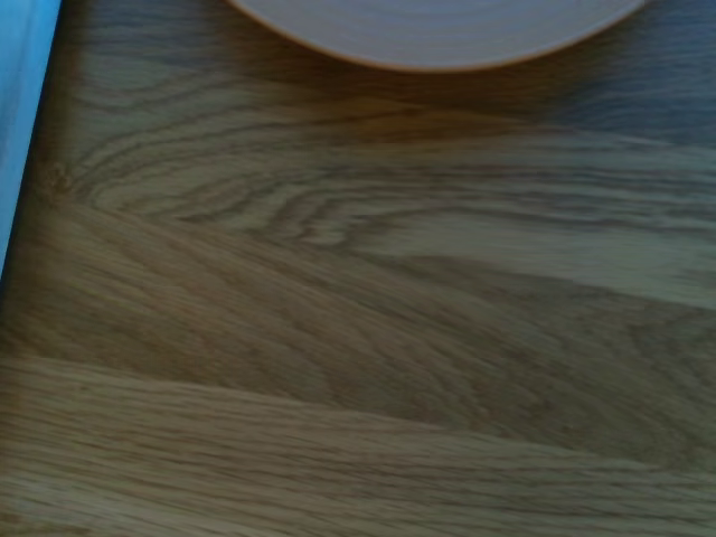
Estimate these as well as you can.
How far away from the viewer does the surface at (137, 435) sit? 8.0 inches
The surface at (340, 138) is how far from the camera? 8.1 inches
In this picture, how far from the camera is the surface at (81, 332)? 8.1 inches
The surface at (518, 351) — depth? 8.0 inches
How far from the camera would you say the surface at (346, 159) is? 8.1 inches
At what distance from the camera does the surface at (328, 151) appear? 8.1 inches
